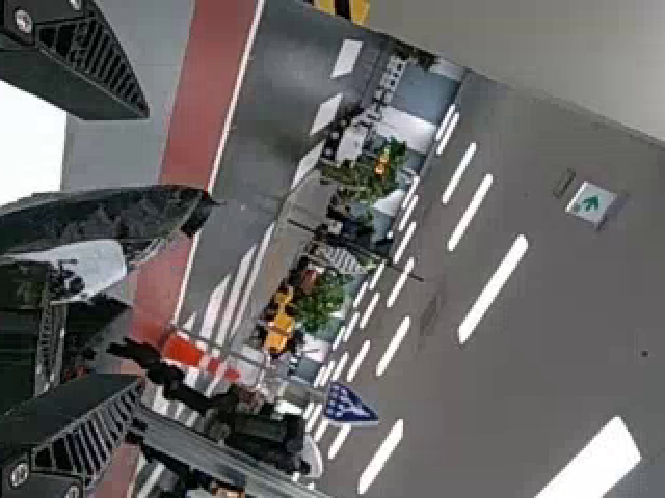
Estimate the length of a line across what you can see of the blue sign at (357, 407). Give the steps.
True size ~ 41.6 cm
Endpoints: (326, 400), (375, 412)
Size in the image = sqrt((375 - 326)**2 + (412 - 400)**2) = 50 px
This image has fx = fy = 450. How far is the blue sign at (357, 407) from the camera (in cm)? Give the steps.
Depth = focal length * true size / size in the image = 450 * 41.6 / 50 = 374.4 cm
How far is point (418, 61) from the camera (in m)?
8.204
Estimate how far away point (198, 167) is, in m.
3.143
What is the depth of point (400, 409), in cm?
556.2
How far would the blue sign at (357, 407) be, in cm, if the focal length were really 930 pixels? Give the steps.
Depth = focal length * true size / size in the image = 930 * 41.6 / 50 = 773.8 cm
